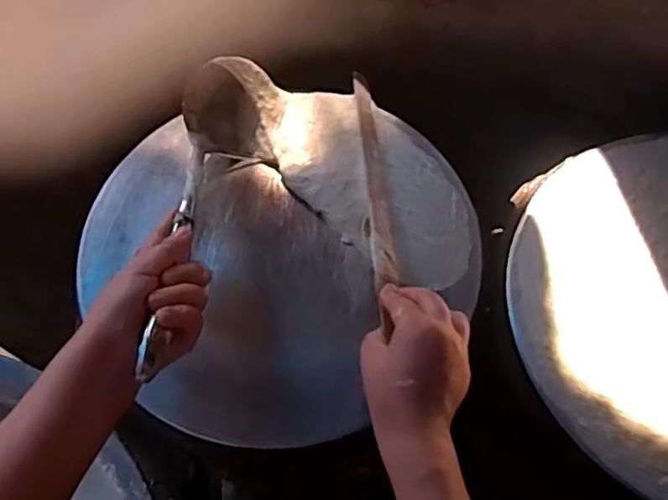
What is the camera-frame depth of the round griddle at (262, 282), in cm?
56.4
